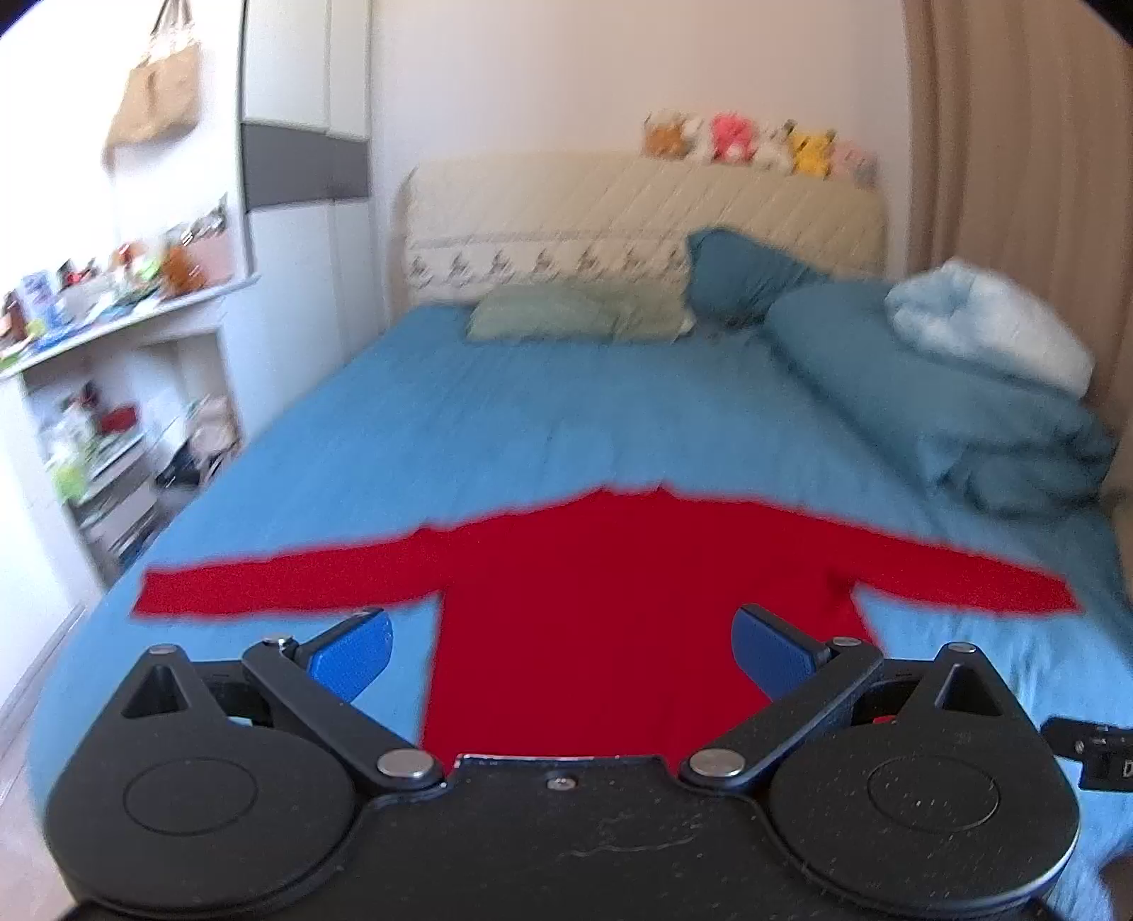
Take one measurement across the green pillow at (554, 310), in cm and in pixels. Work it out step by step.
True span: about 61.3 cm
Edge pixels: (474, 310), (688, 311)
Span in the image = sqrt((688 - 474)^2 + (311 - 310)^2) = 214 px
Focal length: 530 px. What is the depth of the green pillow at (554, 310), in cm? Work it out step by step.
Depth = focal length * true span / span in the image = 530 * 61.3 / 214 = 151.8 cm
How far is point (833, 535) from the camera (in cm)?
62.4
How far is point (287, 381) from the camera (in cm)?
124.3
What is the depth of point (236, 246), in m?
0.939
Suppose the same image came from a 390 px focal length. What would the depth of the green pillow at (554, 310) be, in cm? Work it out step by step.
Depth = focal length * true span / span in the image = 390 * 61.3 / 214 = 111.7 cm
